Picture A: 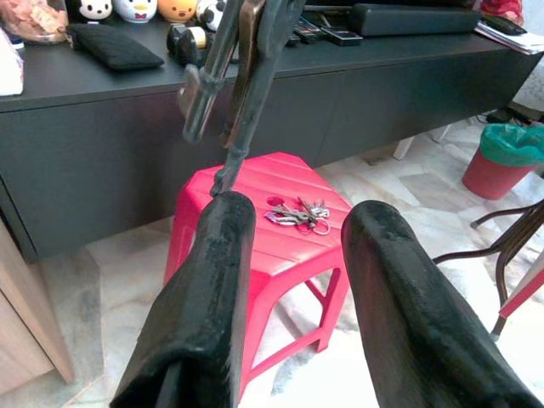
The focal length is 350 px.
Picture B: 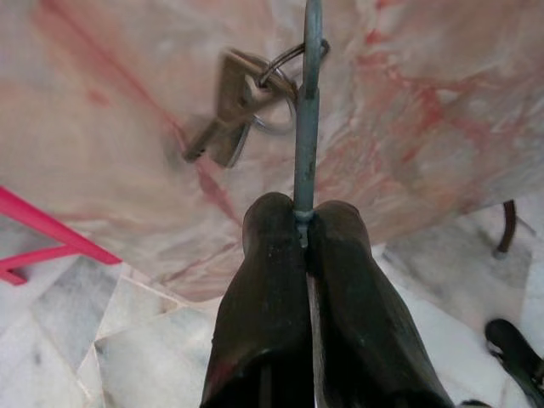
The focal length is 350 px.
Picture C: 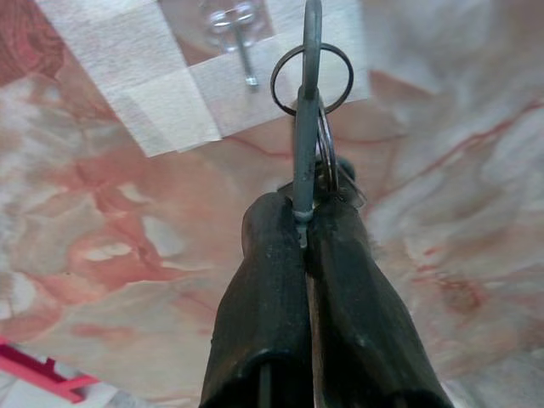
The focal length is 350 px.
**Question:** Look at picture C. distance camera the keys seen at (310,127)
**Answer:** Close to 85 millimetres.

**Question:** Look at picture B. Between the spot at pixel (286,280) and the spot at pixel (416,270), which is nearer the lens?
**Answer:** The spot at pixel (286,280) is in front.

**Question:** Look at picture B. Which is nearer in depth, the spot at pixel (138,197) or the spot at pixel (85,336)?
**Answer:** The spot at pixel (138,197) is nearer the lens.

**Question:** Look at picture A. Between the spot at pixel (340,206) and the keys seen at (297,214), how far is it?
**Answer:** approx 101 millimetres

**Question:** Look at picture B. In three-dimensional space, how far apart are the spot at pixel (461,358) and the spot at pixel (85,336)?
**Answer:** approx 904 millimetres

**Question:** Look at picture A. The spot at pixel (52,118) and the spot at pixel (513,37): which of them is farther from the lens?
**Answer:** The spot at pixel (513,37) lies farther out.

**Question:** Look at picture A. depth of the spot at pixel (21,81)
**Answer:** Around 499 millimetres.

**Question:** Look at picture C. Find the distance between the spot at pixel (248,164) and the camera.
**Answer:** Close to 171 millimetres.

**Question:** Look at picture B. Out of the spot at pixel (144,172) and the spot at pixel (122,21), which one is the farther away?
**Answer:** The more distant is the spot at pixel (144,172).

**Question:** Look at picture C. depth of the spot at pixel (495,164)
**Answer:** Around 213 millimetres.

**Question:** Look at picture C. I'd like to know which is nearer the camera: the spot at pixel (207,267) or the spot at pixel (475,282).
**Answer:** I'd say the spot at pixel (207,267).

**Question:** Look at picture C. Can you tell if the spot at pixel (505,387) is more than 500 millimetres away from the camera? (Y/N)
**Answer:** Y.

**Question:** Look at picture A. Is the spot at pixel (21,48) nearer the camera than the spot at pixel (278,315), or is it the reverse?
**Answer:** The spot at pixel (21,48) is nearer.

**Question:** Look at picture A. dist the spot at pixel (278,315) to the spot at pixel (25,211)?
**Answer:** I'd say 640 millimetres.

